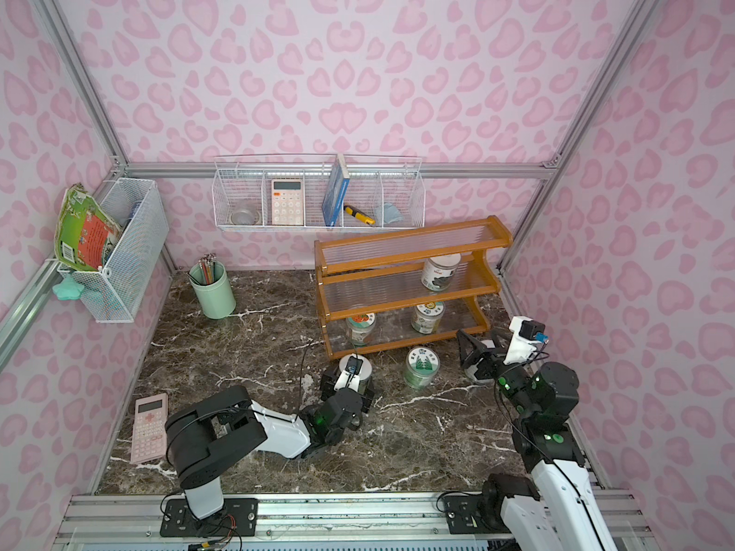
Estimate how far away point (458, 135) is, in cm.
92.4
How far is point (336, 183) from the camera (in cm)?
88.4
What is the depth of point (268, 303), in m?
1.141
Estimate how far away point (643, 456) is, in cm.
75.0
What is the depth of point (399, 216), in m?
1.015
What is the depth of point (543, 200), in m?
1.028
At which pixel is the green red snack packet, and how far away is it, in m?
(85, 234), 0.748 m
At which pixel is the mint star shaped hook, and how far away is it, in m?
(67, 289), 0.636 m
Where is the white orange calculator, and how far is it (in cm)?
(287, 193), 95.9 cm
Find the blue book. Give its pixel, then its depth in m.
(335, 192), 0.897 m
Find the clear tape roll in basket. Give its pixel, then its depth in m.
(247, 215), 0.960 m
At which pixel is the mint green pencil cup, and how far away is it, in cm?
(216, 300), 103.5 cm
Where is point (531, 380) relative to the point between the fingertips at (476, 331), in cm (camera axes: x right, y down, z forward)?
2.3, 6.8, -15.8
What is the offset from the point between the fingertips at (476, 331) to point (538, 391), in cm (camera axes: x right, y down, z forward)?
2.1, 8.0, -18.1
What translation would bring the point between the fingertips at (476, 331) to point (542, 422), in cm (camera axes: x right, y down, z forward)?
3.6, 13.7, -16.8
